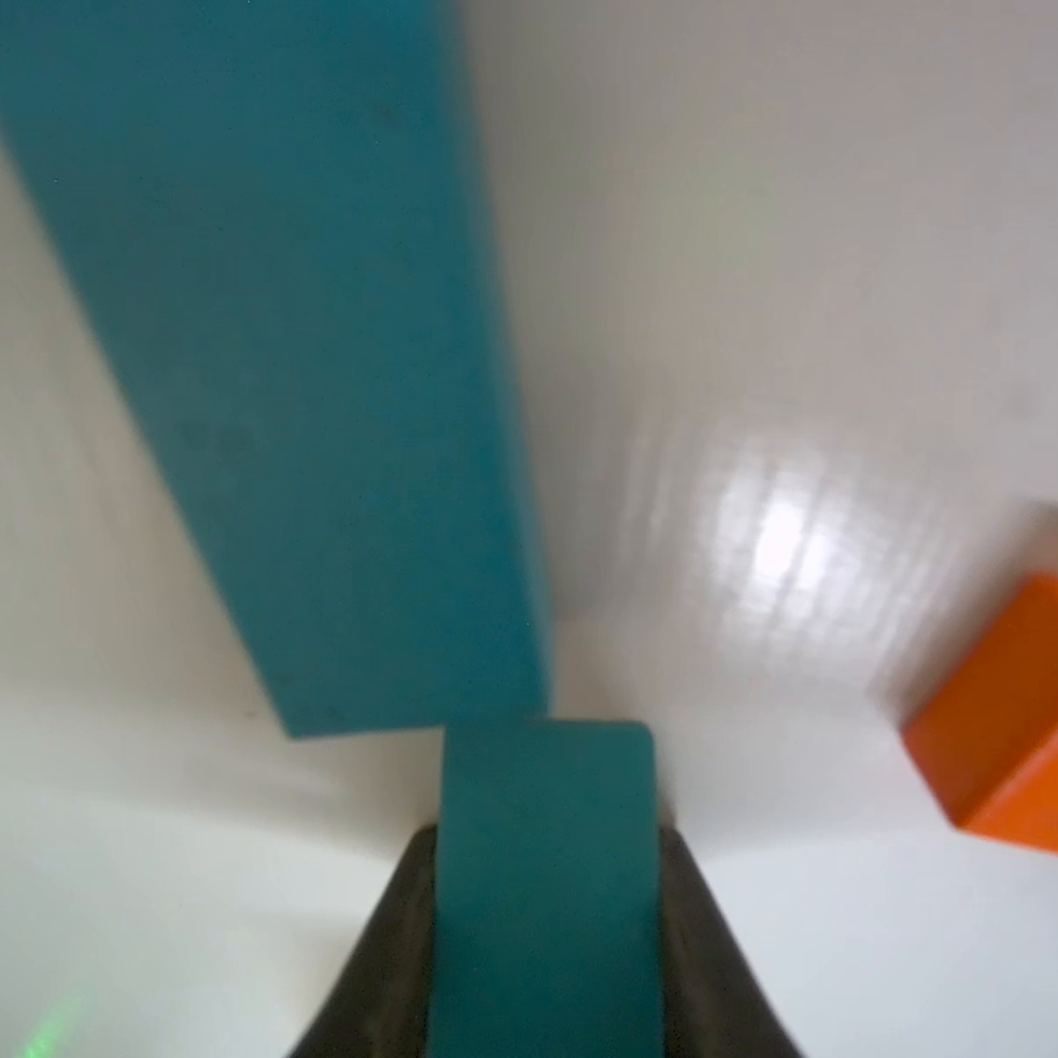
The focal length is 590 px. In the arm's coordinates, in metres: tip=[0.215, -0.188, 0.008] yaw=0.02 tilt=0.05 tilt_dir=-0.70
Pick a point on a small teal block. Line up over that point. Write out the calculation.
Small teal block: pixel (547, 871)
Going straight down, the gripper lands at: (548, 861)
Offset right in the picture ≈ -0.001 m
Offset up in the picture ≈ 0.016 m
Picture right, in the arm's axes = (cos(yaw), sin(yaw)) = (cos(0.02), sin(0.02)) = (1.000, 0.020)
Picture up, in the arm's axes = (-sin(yaw), cos(yaw)) = (-0.020, 1.000)
Move = offset right × picture right + offset up × picture up = -0.001 × (1.000, 0.020) + 0.016 × (-0.020, 1.000) = (-0.001, 0.016) m
Goal = tip + move = (0.215, -0.188) + (-0.001, 0.016) = (0.214, -0.172) m
Distance to move = √((-0.001)² + 0.016²) = 0.016 m
Lined up to begin with (within 0.02 m)? 0.016 < 0.02, so yes
